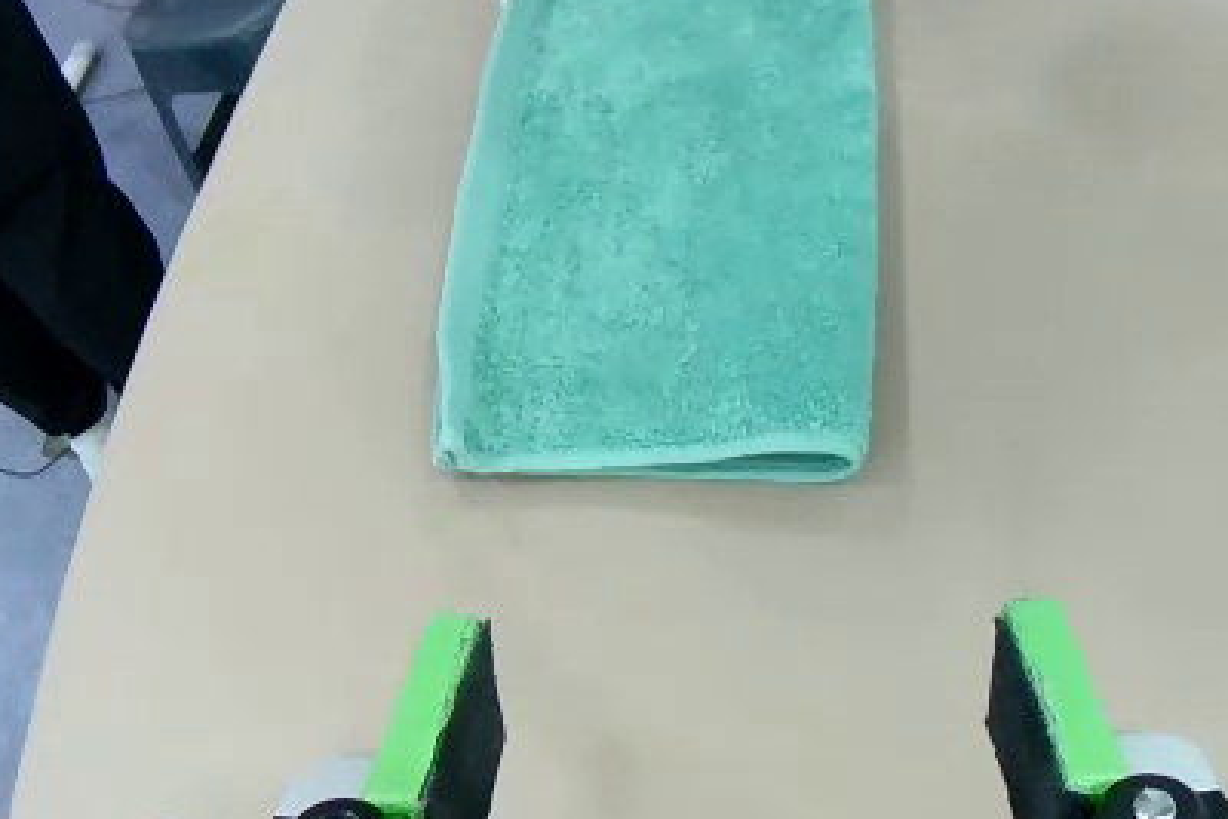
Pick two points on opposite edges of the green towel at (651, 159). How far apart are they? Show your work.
Real span ≈ 17.3 cm
Edges: (468, 155), (876, 166)
Span in pixels = sqrt((876 - 468)^2 + (166 - 155)^2) = 408 px
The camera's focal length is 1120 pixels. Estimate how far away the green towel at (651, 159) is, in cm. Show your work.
Depth = focal length * real span / span in pixels = 1120 * 17.3 / 408 = 47.5 cm
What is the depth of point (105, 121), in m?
1.833
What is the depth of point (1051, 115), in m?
0.469
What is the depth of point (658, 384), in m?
0.408
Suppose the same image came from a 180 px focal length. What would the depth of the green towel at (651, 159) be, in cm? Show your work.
Depth = focal length * real span / span in pixels = 180 * 17.3 / 408 = 7.6 cm
